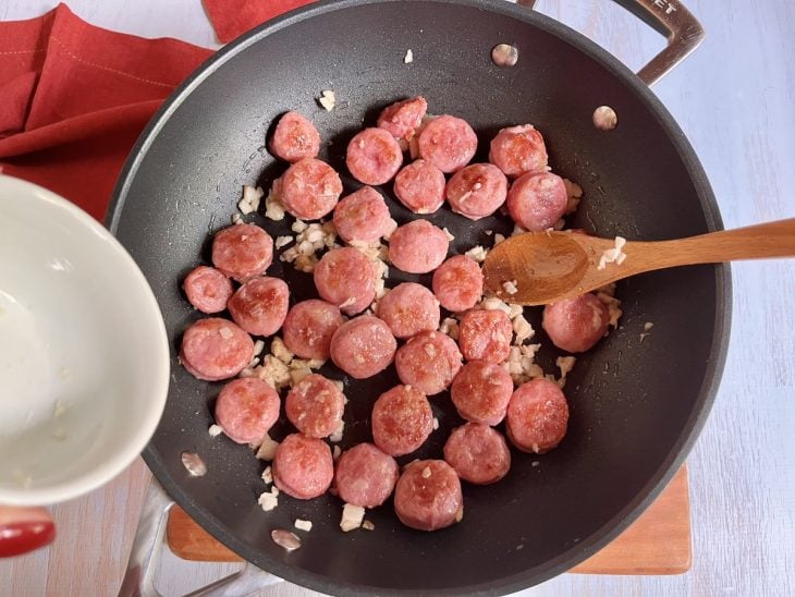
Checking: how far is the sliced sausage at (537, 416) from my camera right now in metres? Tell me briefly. The depth is 0.517 m.
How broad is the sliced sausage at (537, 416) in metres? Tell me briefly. That'd be about 0.029 m.
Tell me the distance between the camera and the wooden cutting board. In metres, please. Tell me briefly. Close to 0.515 m.
